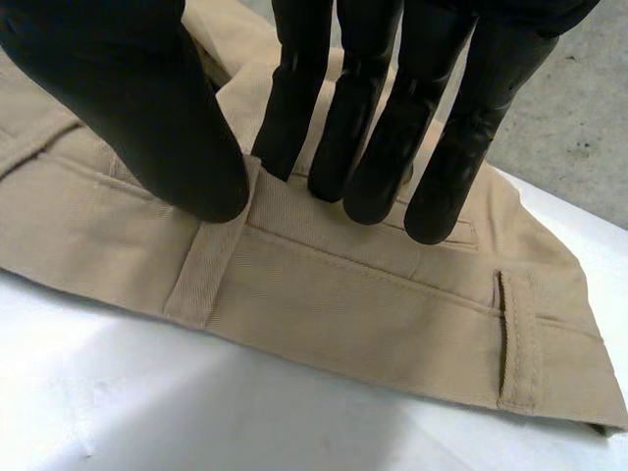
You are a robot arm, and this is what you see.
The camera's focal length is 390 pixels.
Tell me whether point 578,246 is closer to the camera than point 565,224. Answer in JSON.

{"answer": true}

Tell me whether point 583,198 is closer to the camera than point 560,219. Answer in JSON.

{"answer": false}

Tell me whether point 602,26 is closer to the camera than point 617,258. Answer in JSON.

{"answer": false}

